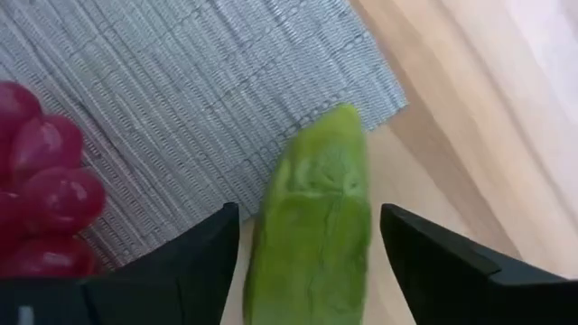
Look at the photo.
Question: How far does the green vegetable at column 316, row 225 lie from the point of view of this shot? Tell me briefly.
Answer: Roughly 9.4 cm from the viewpoint.

Question: Depth ordering question: the spot at pixel column 194, row 200 in front of the spot at pixel column 319, row 139 relative to the camera? Write 1 for yes and 0 for no.
Answer: 0

Question: What is the distance between the camera and the spot at pixel column 517, row 142? Tell me briefly.
Answer: It's 12.2 cm away.

Question: What's the depth of the spot at pixel column 121, row 180 in this frame? Tell me briefly.
Answer: 11.5 cm or so.

Question: For this image, determine the depth of the spot at pixel column 188, row 75. Tell me briefly.
Answer: It's 11.2 cm away.

Question: Is the spot at pixel column 235, row 133 less than 5 cm out from the lens? Write 1 for yes and 0 for no.
Answer: 0

Question: Depth of the spot at pixel column 530, row 79 from the viewer? Tell me briefly.
Answer: 11.8 cm or so.

